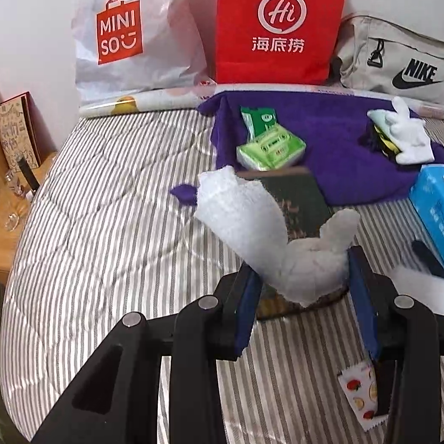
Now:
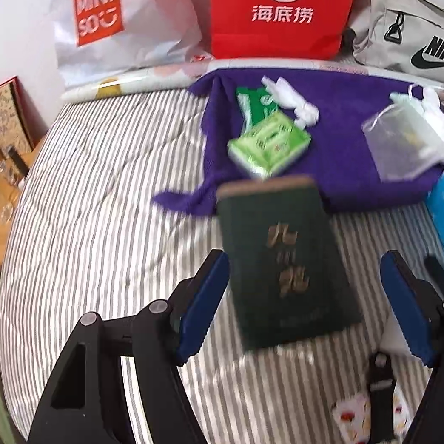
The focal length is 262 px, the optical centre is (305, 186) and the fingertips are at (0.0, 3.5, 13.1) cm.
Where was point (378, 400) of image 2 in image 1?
[381, 367]
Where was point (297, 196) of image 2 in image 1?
[299, 183]
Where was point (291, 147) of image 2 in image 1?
[290, 151]
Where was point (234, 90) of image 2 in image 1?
[239, 109]
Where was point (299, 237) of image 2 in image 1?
[300, 221]
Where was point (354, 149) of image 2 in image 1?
[344, 155]
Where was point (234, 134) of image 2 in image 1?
[240, 142]
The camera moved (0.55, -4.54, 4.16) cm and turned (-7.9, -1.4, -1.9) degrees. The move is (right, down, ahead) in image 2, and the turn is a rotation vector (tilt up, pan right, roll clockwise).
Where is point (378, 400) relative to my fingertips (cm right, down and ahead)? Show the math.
Match in image 1: (381, 367)
Lens distortion: too large to triangulate
Depth by eye ~ 15.9 cm
Right of the camera ~ 6.2 cm
Down from the camera ~ 18.0 cm
Offset = (right, down, depth) - fingertips = (6.2, 18.0, 15.9) - (0.0, 3.5, 13.1) = (6.2, 14.5, 2.8) cm
Between the fingers? no
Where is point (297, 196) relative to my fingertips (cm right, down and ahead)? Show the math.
Match in image 1: (299, 183)
Lens distortion: small
With the camera's turn undone = (299, 183) rotated by (7.9, 1.4, 1.9) degrees = (306, 146)
Parallax in y = 146 - 196 = -50 px
Pixels from centre = 146 - 186 = -40 px
Depth = (focal length * move down - pixels from centre * move ahead) / parallax = (262 * (-4.54) - (-40) * 4.16) / (-50) = (-1189.48 - (-166.4)) / (-50) = -1023.08 / (-50) = 20.5 cm
Right of the camera = (x - centre x) * depth / focal length = (297 - 305) * 20.5 / 262 = -0.6 cm
Down from the camera = (y - centre y) * depth / focal length = (196 - 186) * 20.5 / 262 = 0.8 cm
Offset = (right, down, depth) - fingertips = (-0.6, 0.8, 20.5) - (0.0, 3.5, 13.1) = (-0.6, -2.7, 7.4) cm
Between the fingers? no
